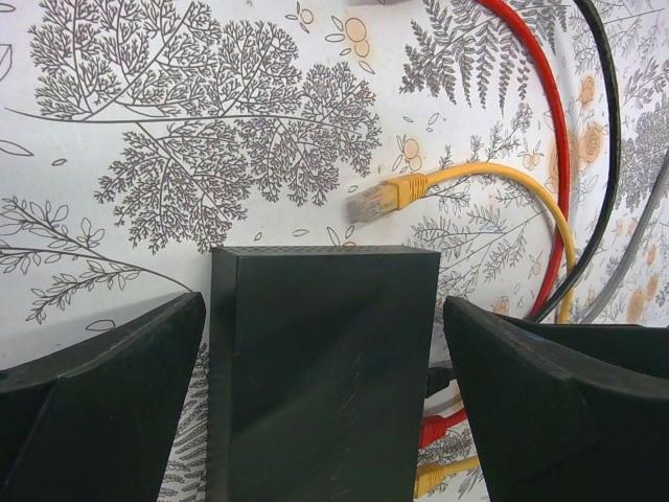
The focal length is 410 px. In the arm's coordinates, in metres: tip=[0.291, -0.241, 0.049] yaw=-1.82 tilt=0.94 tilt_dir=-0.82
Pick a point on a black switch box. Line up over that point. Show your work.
Black switch box: at (321, 329)
Where the gripper would land: (316, 302)
Offset right in the picture ~ 0.003 m
Offset up in the picture ~ -0.011 m
Picture right, in the arm's axes = (cos(yaw), sin(yaw)) = (cos(-1.82), sin(-1.82)) = (-0.247, -0.969)
Picture up, in the arm's axes = (-sin(yaw), cos(yaw)) = (0.969, -0.247)
Move = offset right * picture right + offset up * picture up = 0.003 * (-0.247, -0.969) + (-0.011) * (0.969, -0.247) = (-0.011, 0.000) m
Goal = tip + move = (0.291, -0.241) + (-0.011, 0.000) = (0.280, -0.241) m
Length of the move = sqrt((-0.011)**2 + 0.000**2) = 0.011 m
Lined up already (within 0.02 m)? 0.011 < 0.02, so yes
